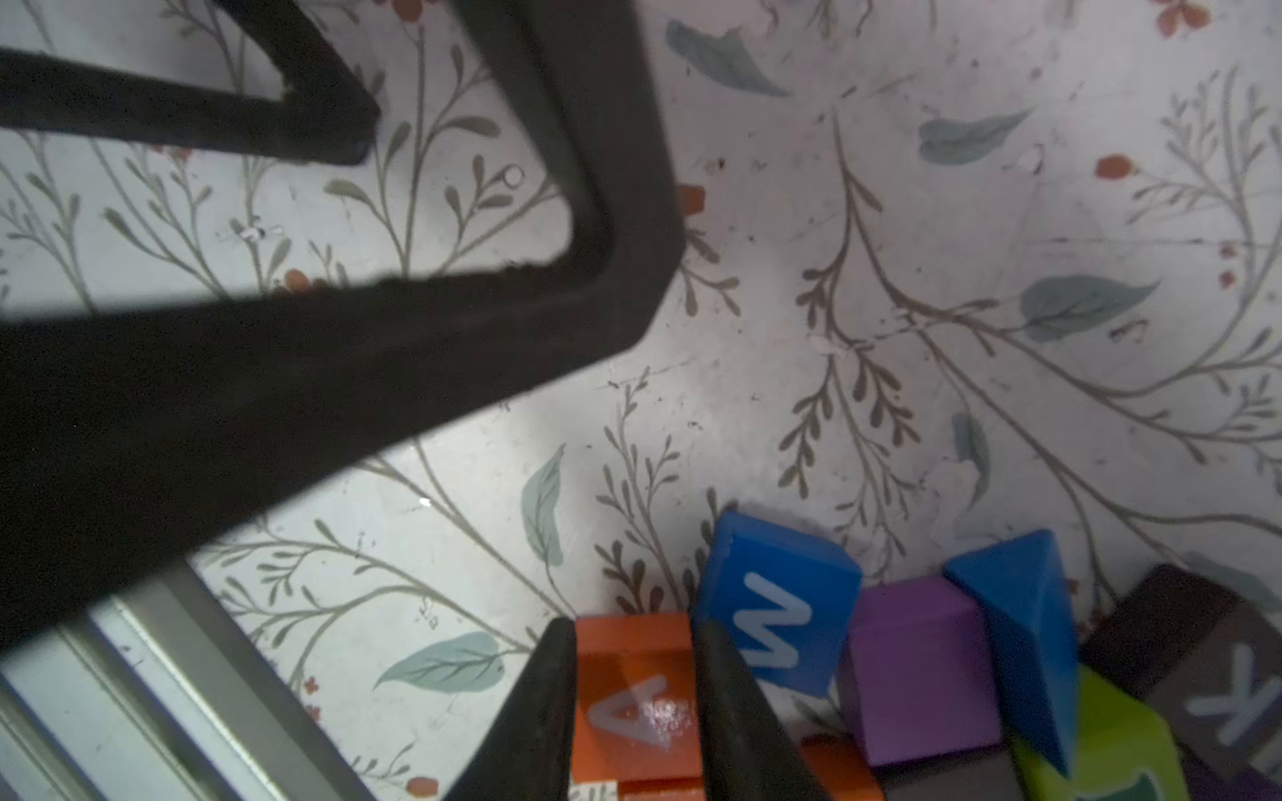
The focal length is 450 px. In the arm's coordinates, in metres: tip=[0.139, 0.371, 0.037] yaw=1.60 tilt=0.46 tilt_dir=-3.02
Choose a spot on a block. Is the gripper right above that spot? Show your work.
Block: pixel (635, 701)
Going straight down, the gripper lands at: (639, 634)
Offset right in the image ≈ -0.001 m
Offset up in the image ≈ -0.013 m
Image right, in the arm's axes = (cos(yaw), sin(yaw)) = (cos(1.60), sin(1.60)) = (-0.029, 1.000)
Image up, in the arm's axes = (-sin(yaw), cos(yaw)) = (-1.000, -0.029)
Move = offset right × image right + offset up × image up = -0.001 × (-0.029, 1.000) + (-0.013) × (-1.000, -0.029) = (0.013, -0.001) m
New position = tip + move = (0.139, 0.371) + (0.013, -0.001) = (0.152, 0.370) m
Distance to move = √(0.013² + (-0.001)²) = 0.013 m
Lined up (within 0.02 m)? 0.013 < 0.02, so yes
